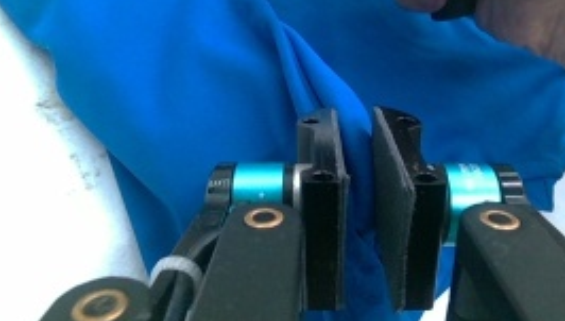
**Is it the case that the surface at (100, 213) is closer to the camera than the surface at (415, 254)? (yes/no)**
no

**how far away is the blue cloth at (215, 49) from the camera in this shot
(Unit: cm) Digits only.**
16.1

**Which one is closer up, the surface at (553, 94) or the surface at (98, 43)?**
surface at (98, 43)

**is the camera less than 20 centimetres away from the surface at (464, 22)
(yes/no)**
no

